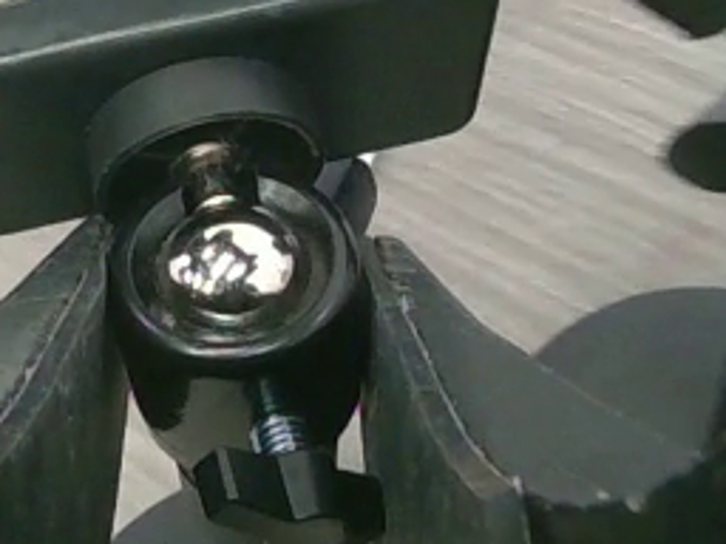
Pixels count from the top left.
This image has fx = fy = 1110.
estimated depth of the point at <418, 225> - 0.341 m.
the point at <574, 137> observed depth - 0.357 m.
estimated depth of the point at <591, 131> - 0.358 m.
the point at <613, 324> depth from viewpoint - 0.299 m.
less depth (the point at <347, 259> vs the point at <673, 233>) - The point at <347, 259>.
